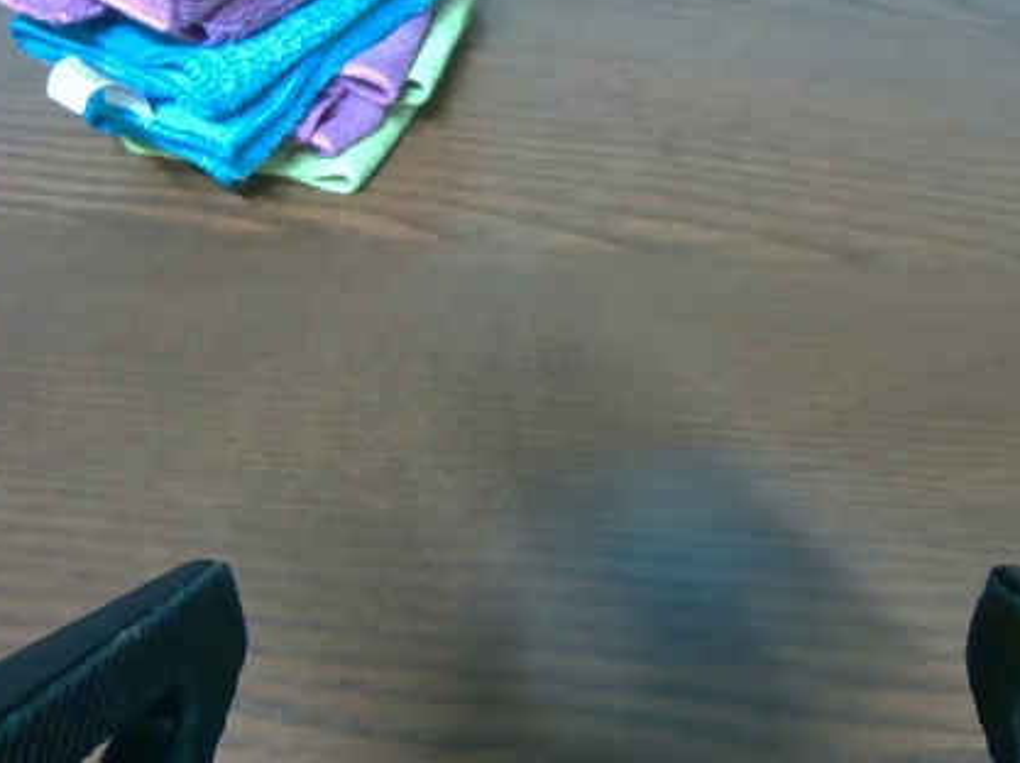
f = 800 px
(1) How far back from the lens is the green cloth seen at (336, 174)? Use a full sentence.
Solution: The green cloth seen at (336, 174) sits 31.9 centimeters from the camera.
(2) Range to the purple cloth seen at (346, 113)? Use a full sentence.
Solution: The estimated depth of the purple cloth seen at (346, 113) from the camera is 31.6 centimeters.
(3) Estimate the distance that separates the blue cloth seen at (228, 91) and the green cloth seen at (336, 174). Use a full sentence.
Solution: The segment joining the blue cloth seen at (228, 91) and the green cloth seen at (336, 174) has a length of 5.6 centimeters.
